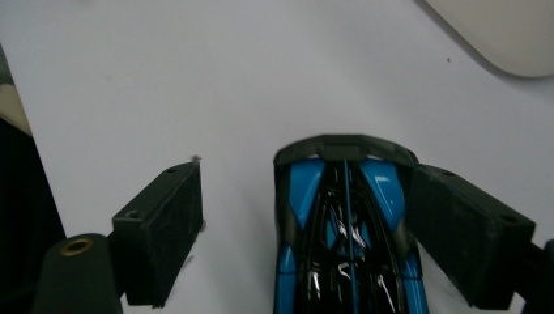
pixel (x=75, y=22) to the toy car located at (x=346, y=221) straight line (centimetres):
28
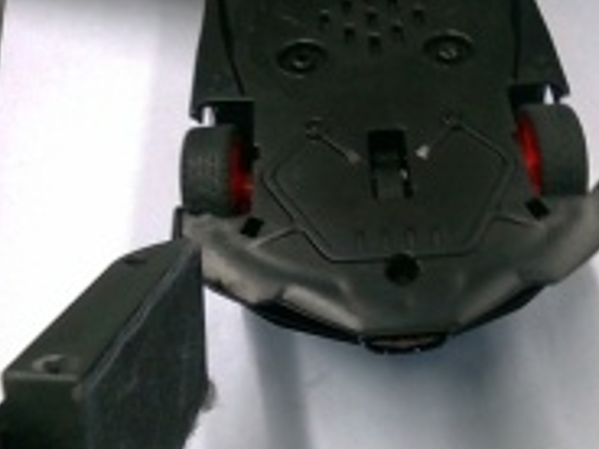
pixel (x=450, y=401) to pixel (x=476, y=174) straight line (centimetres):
5
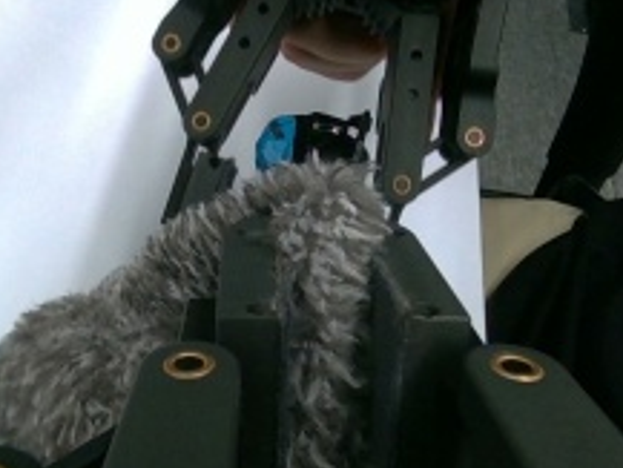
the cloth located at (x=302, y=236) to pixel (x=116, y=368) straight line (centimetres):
4
